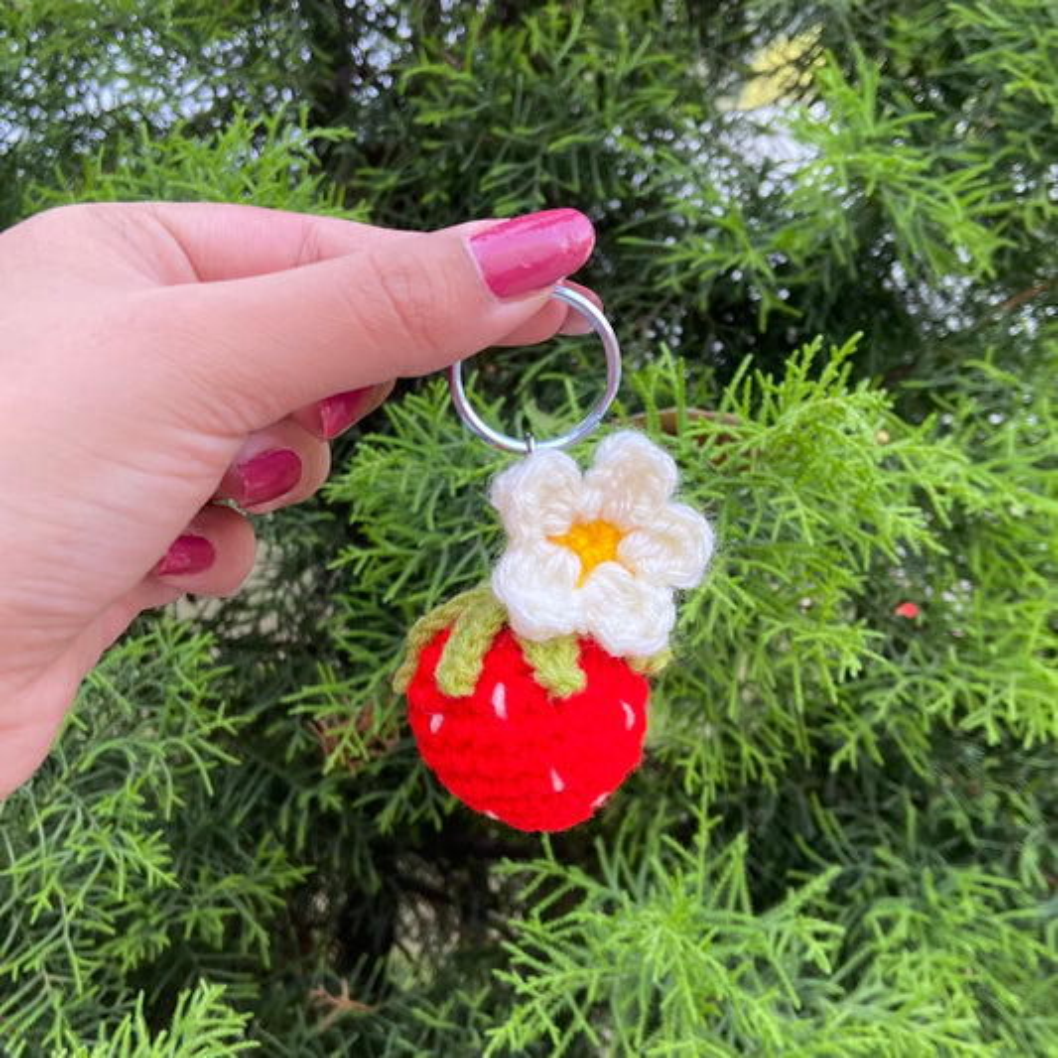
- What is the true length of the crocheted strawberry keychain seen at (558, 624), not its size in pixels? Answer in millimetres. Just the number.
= 88
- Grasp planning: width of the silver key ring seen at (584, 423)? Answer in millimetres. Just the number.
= 30
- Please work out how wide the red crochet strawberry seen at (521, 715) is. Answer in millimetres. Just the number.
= 43
